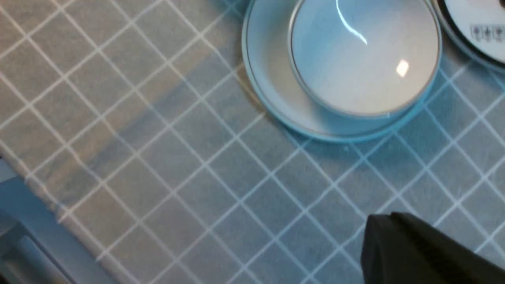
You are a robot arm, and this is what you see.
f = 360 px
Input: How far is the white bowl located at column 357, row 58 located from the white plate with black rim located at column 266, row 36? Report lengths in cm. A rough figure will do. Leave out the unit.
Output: 9
